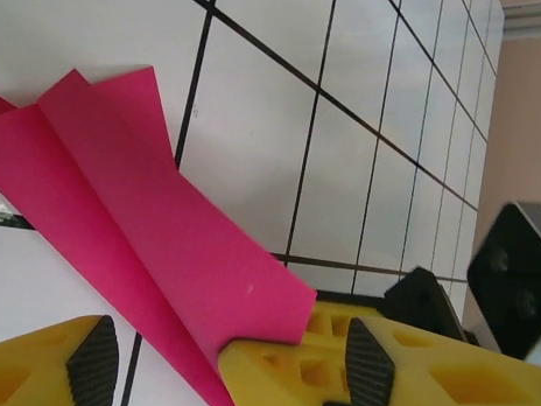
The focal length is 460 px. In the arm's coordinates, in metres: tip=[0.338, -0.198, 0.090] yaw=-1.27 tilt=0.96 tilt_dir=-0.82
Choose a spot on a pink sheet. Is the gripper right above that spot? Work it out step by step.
Pink sheet: at (81, 160)
Where the gripper would land: (29, 264)
Error right in the picture ≈ 0.011 m
Error up in the picture ≈ 0.032 m
Picture right, in the arm's axes = (cos(yaw), sin(yaw)) = (cos(-1.27), sin(-1.27)) = (0.296, -0.955)
Picture up, in the arm's axes = (-sin(yaw), cos(yaw)) = (0.955, 0.296)
Move = error right * picture right + error up * picture up = 0.011 * (0.296, -0.955) + 0.032 * (0.955, 0.296) = (0.034, -0.001) m
New position = tip + move = (0.338, -0.198) + (0.034, -0.001) = (0.372, -0.199) m
Distance to move = sqrt(0.034^2 + (-0.001)^2) = 0.034 m
Lined up (within 0.02 m)? 0.034 >= 0.02, so no
